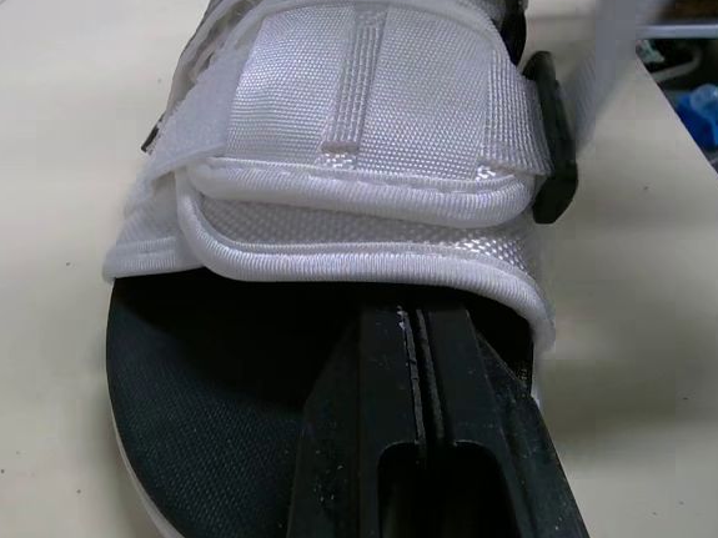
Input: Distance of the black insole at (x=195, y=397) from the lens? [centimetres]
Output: 9.8 centimetres
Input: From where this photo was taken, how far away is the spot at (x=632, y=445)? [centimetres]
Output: 9.5 centimetres
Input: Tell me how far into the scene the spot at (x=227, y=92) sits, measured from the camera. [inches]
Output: 3.6 inches
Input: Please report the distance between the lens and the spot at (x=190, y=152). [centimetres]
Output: 9.0 centimetres
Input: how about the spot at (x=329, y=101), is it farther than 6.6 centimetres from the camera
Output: yes
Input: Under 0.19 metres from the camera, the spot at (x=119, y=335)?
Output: yes
